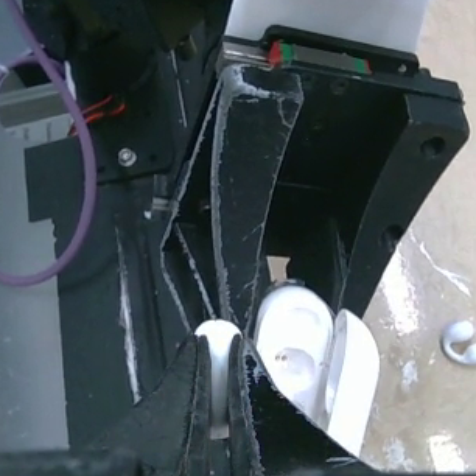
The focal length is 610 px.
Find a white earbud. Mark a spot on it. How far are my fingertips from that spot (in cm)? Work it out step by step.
Where the fingertips would meet: at (221, 349), depth ≈ 14.9 cm
White earbud: at (461, 332), depth ≈ 38.0 cm
Ahead = object depth - fingertip depth = 38.0 - 14.9 = 23.1 cm
Right of the fingertips ≈ 14.7 cm
Down from the fingertips ≈ 1.7 cm
Distance = √(ahead² + right² + down²) = √(23.1² + 14.7² + 1.7²) = 27.4 cm
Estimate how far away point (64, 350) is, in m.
0.417
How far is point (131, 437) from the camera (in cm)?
8.3
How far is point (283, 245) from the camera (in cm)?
23.2
